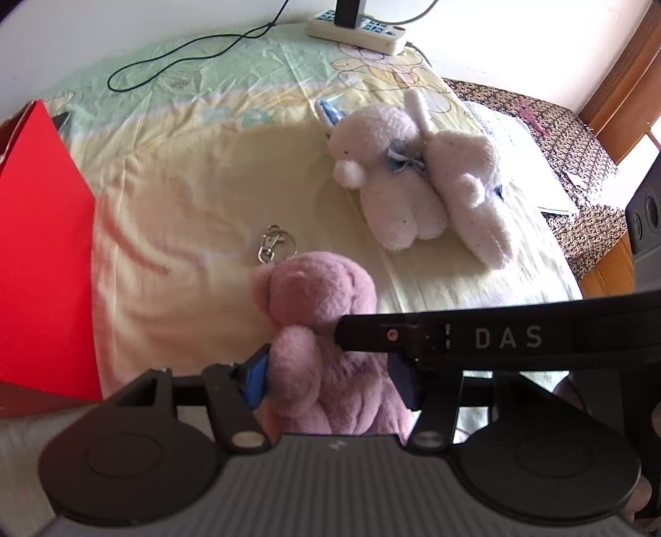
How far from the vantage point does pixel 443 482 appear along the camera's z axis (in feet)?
0.151

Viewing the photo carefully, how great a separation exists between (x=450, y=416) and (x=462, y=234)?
0.189m

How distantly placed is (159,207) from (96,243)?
68 mm

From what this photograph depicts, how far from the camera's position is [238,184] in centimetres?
25.0

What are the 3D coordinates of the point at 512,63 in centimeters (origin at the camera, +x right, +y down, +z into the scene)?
(48.6, -59.6, 61.2)

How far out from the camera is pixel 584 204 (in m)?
0.540

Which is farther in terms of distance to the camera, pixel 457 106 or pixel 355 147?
pixel 457 106

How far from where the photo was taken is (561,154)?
0.610m

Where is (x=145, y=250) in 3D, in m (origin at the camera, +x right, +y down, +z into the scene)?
(-0.156, -0.020, 0.211)

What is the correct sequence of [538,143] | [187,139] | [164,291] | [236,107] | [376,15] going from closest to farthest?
[164,291] < [187,139] < [236,107] < [376,15] < [538,143]

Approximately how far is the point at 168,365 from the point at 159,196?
14.9cm

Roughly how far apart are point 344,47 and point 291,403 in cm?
50.4

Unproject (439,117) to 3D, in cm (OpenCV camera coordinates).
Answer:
(12.7, -20.0, 34.1)

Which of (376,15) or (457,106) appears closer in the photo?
(457,106)

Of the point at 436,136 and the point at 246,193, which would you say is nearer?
the point at 436,136

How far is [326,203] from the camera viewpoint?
25.4cm

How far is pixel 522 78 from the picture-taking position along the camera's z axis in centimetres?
66.3

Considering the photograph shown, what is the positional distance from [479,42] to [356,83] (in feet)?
1.649

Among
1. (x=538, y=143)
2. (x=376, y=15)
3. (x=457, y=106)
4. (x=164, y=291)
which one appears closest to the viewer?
(x=164, y=291)

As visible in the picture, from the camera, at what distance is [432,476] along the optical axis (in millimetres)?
48

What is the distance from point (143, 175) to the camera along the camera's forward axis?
0.240 meters

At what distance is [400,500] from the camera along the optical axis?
43 mm

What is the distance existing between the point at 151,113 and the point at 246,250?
9.56 inches
